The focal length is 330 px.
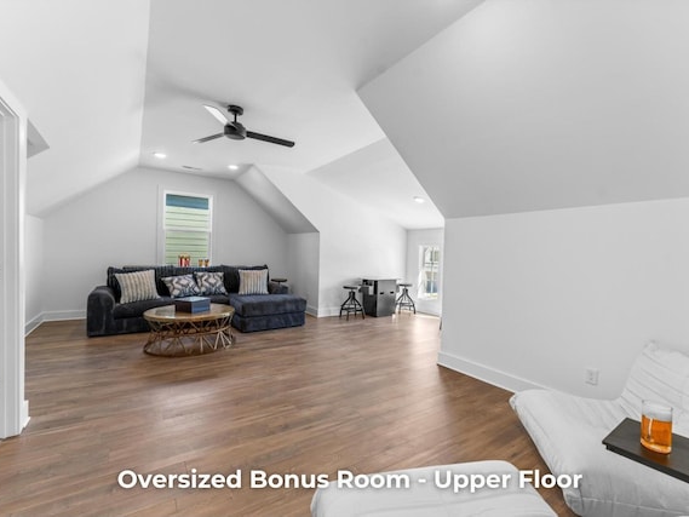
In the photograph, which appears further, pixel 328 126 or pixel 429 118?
pixel 328 126

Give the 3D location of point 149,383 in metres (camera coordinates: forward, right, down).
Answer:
(3.01, -1.74, 1.11)

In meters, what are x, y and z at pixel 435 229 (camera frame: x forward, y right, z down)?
(6.81, 1.87, -0.60)

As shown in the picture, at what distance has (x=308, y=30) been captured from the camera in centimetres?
215

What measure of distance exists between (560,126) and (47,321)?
6928 mm

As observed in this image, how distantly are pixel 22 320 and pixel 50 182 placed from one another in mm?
2420

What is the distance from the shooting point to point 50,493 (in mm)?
1641

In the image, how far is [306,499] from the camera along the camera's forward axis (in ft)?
5.37

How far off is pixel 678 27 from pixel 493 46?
2.72 ft

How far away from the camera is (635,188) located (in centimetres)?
220

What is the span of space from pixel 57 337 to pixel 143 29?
13.4ft

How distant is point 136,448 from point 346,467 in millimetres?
1278

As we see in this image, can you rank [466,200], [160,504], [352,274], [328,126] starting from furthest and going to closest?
[352,274], [328,126], [466,200], [160,504]

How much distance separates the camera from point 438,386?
3.04 meters

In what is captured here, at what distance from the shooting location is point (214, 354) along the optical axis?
388cm

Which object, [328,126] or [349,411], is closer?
[349,411]

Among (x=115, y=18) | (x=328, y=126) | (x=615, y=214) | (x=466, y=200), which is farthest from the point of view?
(x=328, y=126)

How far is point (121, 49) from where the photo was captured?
7.55ft

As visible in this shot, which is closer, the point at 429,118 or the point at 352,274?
the point at 429,118

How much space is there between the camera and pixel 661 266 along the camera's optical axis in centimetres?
216

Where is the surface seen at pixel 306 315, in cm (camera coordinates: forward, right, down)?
(644, -72, 110)

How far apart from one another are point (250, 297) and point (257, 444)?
351 centimetres

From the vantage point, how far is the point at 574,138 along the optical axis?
2.18m
